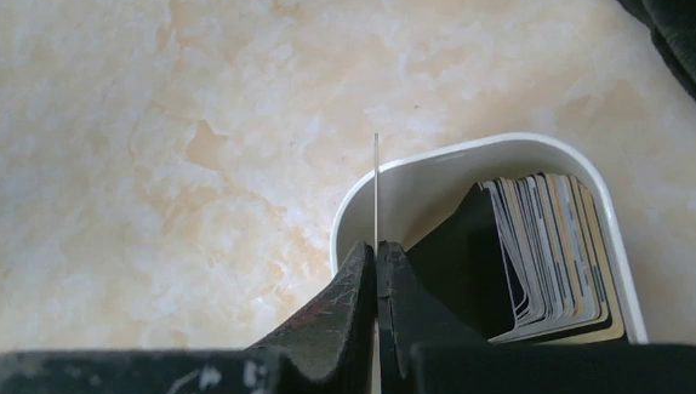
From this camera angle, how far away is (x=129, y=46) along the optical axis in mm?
418

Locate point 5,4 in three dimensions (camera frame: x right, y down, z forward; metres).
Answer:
(-0.317, -0.180, 0.508)

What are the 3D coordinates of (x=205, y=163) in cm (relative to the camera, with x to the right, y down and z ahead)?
(-9.1, -2.2, 35.0)

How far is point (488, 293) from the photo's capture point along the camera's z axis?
0.185 meters

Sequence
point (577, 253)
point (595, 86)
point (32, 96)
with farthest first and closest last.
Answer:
point (32, 96)
point (595, 86)
point (577, 253)

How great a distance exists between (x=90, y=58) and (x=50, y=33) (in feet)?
0.216

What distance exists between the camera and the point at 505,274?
17.9cm

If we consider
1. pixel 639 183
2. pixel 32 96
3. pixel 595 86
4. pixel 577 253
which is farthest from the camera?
pixel 32 96

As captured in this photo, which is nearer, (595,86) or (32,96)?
(595,86)

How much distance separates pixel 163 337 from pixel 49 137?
202 millimetres

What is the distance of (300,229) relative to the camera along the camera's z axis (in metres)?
0.305

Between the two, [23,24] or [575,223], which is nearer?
[575,223]

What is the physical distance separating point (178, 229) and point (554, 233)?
0.784ft

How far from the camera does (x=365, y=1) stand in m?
0.339

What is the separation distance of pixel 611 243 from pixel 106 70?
0.390m

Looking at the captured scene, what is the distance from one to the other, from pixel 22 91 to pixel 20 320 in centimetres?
19.5

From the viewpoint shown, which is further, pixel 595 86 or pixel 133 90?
pixel 133 90

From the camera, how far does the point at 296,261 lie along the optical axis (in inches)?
11.81

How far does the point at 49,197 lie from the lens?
39.9 cm

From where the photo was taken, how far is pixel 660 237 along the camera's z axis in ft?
0.747

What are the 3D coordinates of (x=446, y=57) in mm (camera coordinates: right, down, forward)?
(59, -82, 302)

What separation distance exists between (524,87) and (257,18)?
0.198 metres

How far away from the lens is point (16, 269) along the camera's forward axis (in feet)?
1.272
